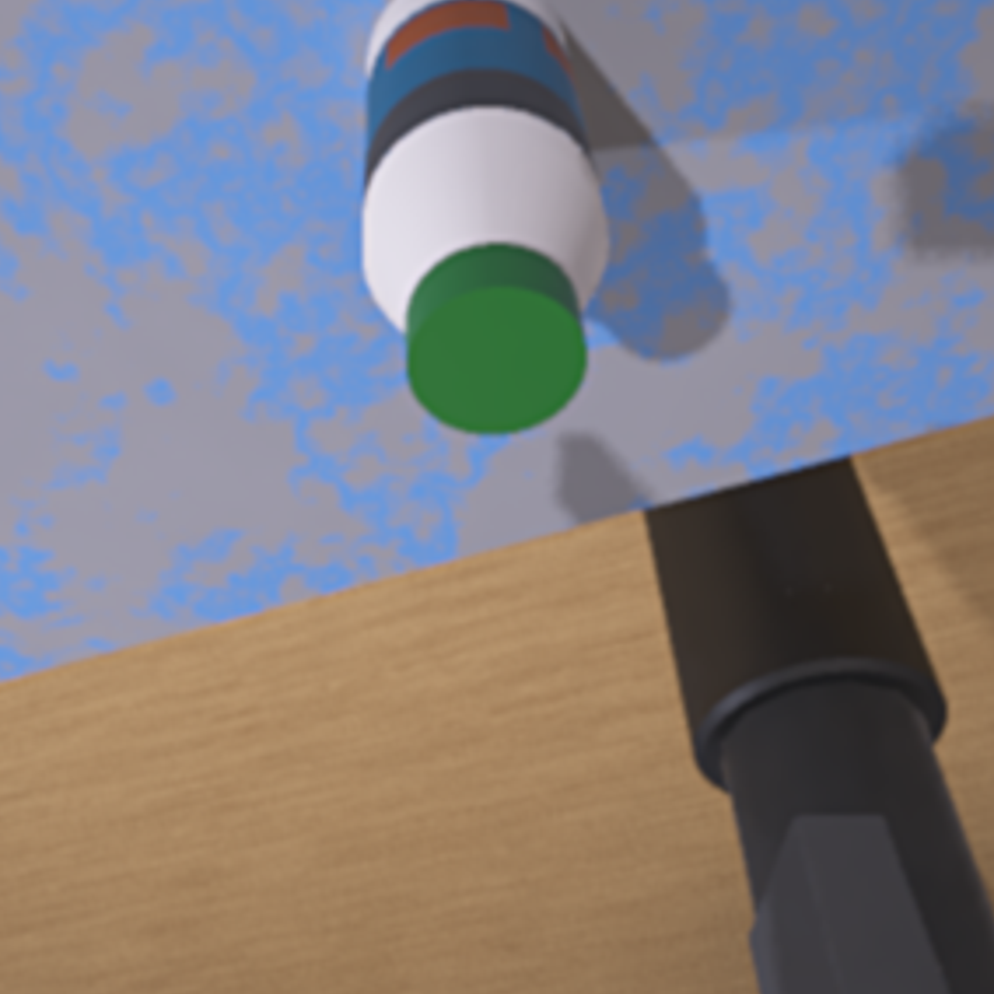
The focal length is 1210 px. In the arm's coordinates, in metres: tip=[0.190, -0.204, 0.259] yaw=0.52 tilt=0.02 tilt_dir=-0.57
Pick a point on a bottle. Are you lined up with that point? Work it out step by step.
Bottle: at (481, 201)
Going straight down, the gripper lands at: (359, 7)
Gap right in the image ~ 0.021 m
Gap up in the image ~ 0.003 m
Image right, in the arm's axes = (cos(yaw), sin(yaw)) = (cos(0.52), sin(0.52)) = (0.868, 0.497)
Image up, in the arm's axes = (-sin(yaw), cos(yaw)) = (-0.497, 0.868)
Move = gap right * image right + gap up * image up = 0.021 * (0.868, 0.497) + 0.003 * (-0.497, 0.868) = (0.017, 0.013) m
Target = tip + move = (0.190, -0.204) + (0.017, 0.013) = (0.207, -0.191) m
Distance to move = sqrt(0.017**2 + 0.013**2) = 0.021 m
Lined up (within 0.02 m)? 0.021 >= 0.02, so no
